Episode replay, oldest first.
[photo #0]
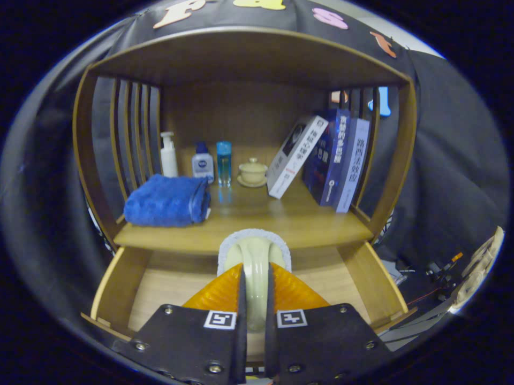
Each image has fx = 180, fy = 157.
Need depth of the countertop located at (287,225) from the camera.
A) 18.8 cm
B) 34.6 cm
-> B)
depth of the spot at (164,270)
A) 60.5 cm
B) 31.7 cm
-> B)
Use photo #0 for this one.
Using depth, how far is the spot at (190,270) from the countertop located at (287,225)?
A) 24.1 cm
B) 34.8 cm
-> A)
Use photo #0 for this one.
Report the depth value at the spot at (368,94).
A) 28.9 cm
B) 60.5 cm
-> A)
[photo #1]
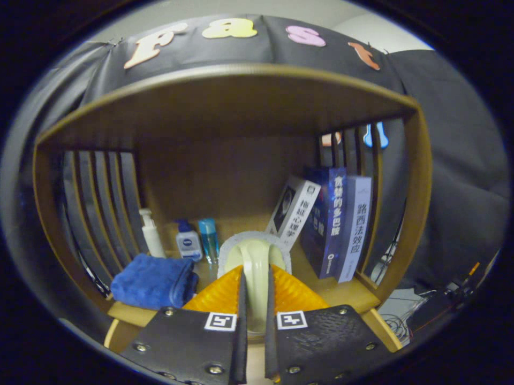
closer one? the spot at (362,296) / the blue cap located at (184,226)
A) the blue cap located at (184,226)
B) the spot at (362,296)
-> B)
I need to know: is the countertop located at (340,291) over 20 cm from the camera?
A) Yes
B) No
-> A)
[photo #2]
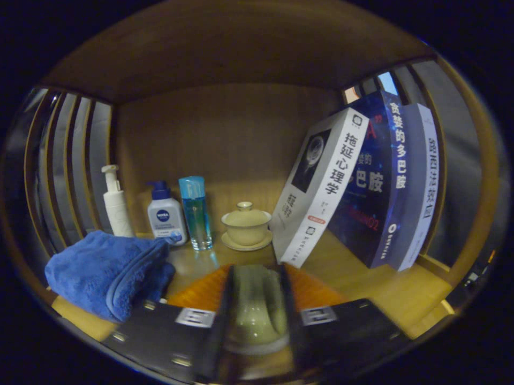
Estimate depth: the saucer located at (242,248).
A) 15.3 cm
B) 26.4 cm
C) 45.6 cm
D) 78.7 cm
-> B)
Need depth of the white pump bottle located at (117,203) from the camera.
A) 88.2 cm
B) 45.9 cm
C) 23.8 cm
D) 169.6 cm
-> C)
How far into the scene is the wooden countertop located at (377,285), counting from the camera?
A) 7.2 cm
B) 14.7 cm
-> B)
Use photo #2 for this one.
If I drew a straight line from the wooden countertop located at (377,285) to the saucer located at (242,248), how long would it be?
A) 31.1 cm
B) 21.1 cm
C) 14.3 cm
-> B)
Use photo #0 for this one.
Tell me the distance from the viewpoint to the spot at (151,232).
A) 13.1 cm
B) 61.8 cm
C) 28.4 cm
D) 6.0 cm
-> C)
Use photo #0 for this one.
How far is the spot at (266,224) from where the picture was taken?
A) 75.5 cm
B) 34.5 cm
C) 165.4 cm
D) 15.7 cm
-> B)
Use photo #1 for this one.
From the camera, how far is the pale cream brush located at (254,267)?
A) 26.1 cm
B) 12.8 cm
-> B)
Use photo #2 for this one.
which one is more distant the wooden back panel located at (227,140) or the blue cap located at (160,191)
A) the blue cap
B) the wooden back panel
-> B)
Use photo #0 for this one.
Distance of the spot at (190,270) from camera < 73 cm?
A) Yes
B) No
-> A)
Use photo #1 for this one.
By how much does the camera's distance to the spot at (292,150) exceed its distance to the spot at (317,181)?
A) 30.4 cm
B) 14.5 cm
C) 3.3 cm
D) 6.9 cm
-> B)
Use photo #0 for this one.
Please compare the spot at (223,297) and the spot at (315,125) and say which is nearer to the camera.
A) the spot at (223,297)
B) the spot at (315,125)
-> A)
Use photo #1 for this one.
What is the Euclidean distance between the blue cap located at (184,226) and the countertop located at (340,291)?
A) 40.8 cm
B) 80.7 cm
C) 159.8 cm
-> A)
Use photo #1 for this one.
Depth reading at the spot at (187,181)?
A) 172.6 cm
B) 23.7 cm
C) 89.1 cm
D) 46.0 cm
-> D)
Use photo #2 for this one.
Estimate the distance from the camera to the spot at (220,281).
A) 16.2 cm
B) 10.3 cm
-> B)
